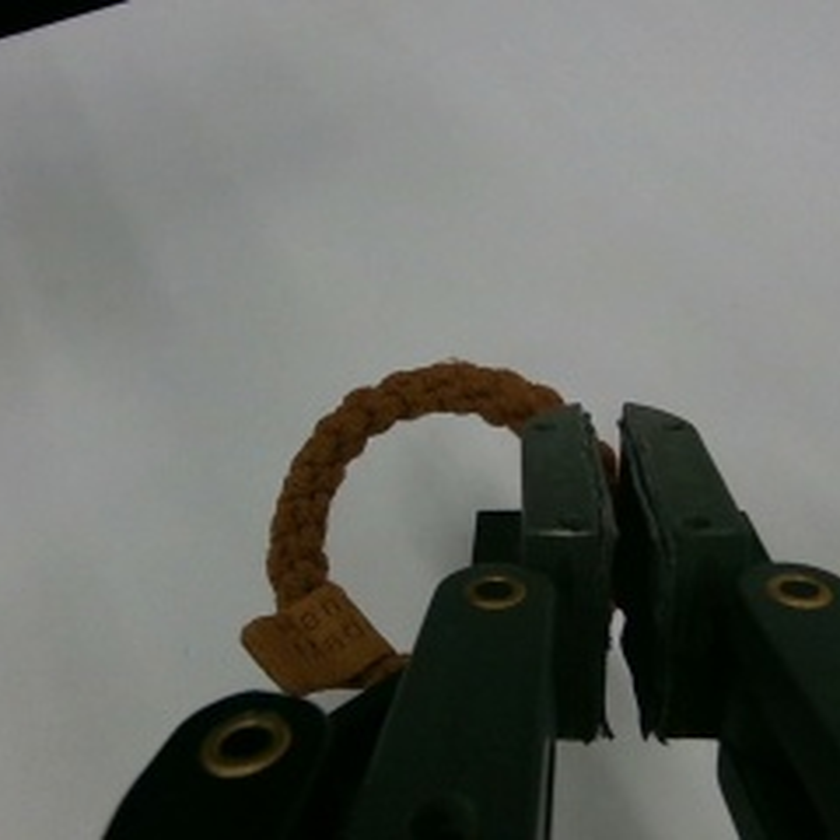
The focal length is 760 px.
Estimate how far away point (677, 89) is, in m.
0.221
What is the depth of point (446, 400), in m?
0.094
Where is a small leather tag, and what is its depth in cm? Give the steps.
Location: (313, 645)
Edge pixels: (274, 681), (356, 610)
Size in pixels = √((356 - 274)² + (681 - 610)²) = 108 px
Actual size ≈ 1.1 cm
Distance from the camera = focal length · actual size / size in pixels = 760 · 1.1 / 108 = 7.7 cm
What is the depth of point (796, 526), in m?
0.148
